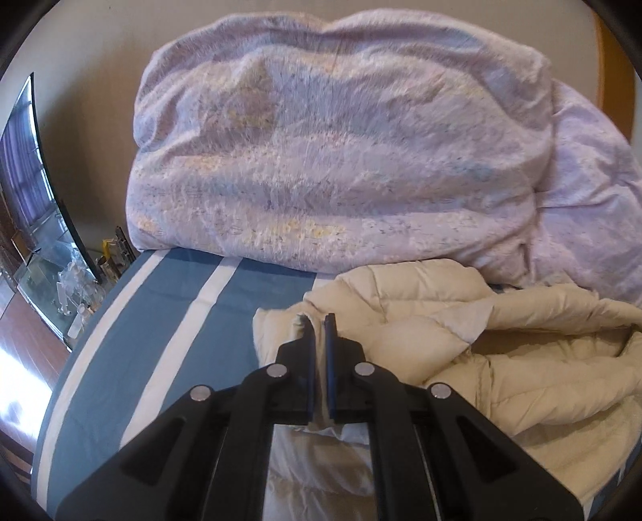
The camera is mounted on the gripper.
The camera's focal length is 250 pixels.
depth check: point (443, 273) beyond point (333, 240)? -> no
how far between point (333, 240) and the cream quilted puffer jacket @ (502, 353)
A rough figure will do. -> 207 mm
How much depth separates the cream quilted puffer jacket @ (502, 353) from the big bundled lilac floral duvet @ (341, 152)? A rough figure will do. -> 87 mm
